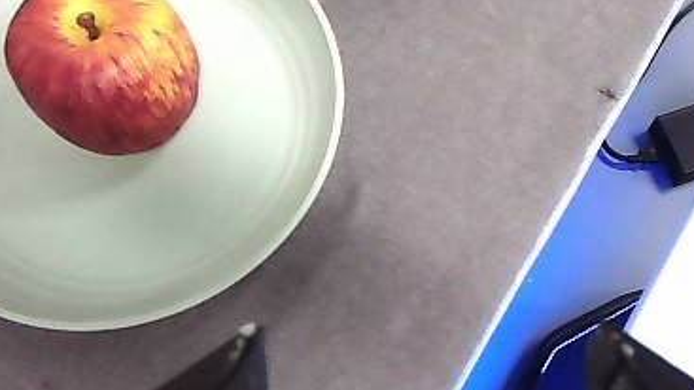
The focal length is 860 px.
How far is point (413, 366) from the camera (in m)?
0.36
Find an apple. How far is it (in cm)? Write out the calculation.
Pixel: (99, 53)
Opposite edges: (46, 121), (165, 2)
Apparent span = sqrt((165 - 46)**2 + (121 - 2)**2) = 168 px
Actual span ~ 6.7 cm
Depth = focal length * actual span / apparent span = 860 * 6.7 / 168 = 34.3 cm
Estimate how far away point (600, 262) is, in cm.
116.0
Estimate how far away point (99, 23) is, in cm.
33.4
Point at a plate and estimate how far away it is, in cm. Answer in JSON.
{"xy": [57, 235], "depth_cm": 37.7}
